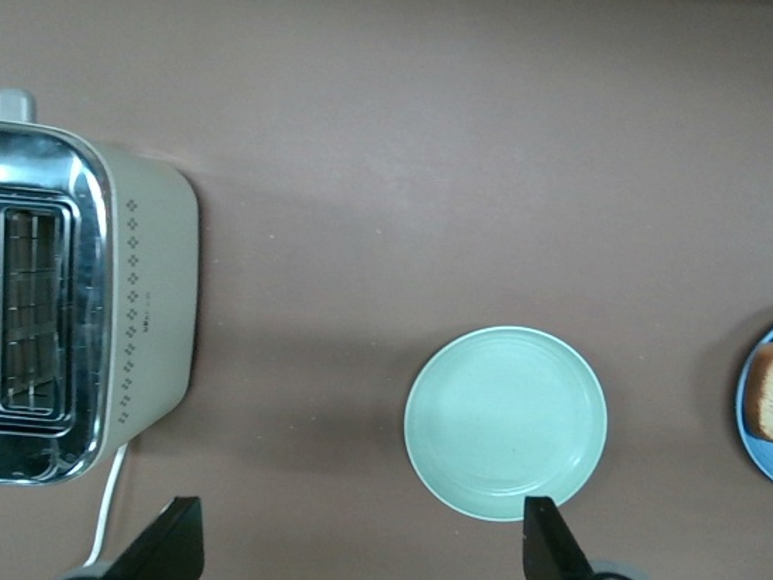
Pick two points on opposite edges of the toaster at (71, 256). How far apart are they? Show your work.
Physical span ≈ 23.8 cm
Endpoints: (71, 133), (71, 477)
Span in the image = 477 − 133 = 344 px
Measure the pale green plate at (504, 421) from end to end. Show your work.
Physical span ≈ 20.0 cm
Endpoints: (404, 423), (606, 423)
Span in the image = 606 − 404 = 202 px
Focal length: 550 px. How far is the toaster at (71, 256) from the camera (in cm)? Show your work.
Depth = focal length × physical span / span in the image = 550 × 23.8 / 344 = 38.1 cm
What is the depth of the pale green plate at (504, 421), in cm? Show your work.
Depth = focal length × physical span / span in the image = 550 × 20.0 / 202 = 54.5 cm
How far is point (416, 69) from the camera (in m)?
0.52
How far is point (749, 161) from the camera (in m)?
0.53
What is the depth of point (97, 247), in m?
0.36
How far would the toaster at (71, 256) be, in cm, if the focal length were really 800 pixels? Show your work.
Depth = focal length × physical span / span in the image = 800 × 23.8 / 344 = 55.3 cm
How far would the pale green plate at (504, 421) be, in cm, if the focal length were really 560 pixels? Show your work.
Depth = focal length × physical span / span in the image = 560 × 20.0 / 202 = 55.4 cm
